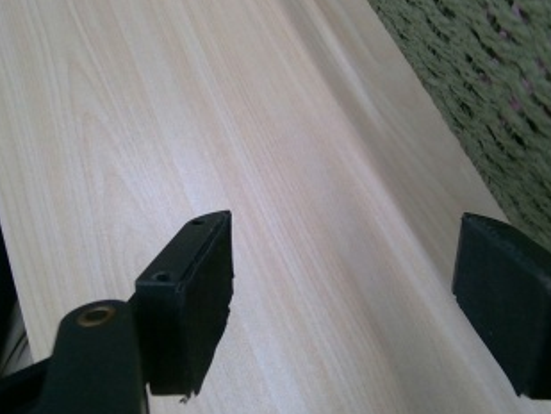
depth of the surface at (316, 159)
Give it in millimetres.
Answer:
199
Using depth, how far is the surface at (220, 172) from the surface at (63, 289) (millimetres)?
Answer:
103
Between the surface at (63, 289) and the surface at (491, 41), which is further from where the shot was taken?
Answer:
surface at (63, 289)
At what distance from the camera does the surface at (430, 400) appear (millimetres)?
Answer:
161
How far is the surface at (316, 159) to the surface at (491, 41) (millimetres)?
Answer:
95
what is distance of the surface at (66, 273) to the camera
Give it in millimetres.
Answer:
215
